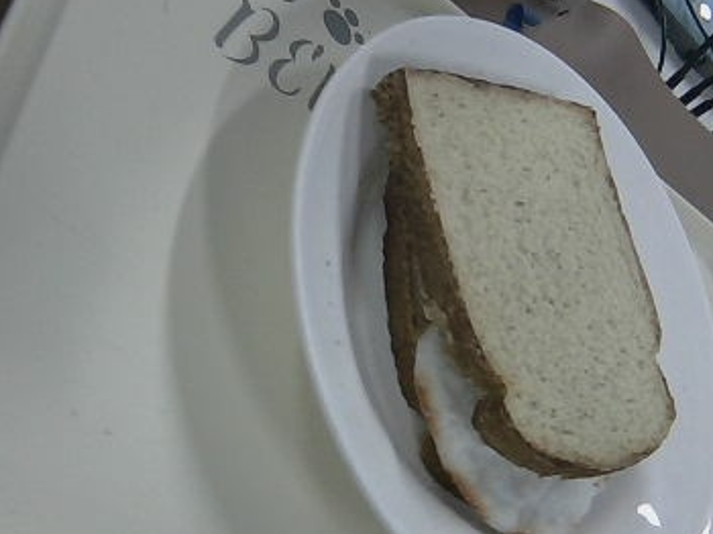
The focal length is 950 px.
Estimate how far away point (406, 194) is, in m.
0.291
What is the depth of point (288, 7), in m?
0.313
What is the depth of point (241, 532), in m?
0.245
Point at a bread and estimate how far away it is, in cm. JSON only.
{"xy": [508, 247], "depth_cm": 29.5}
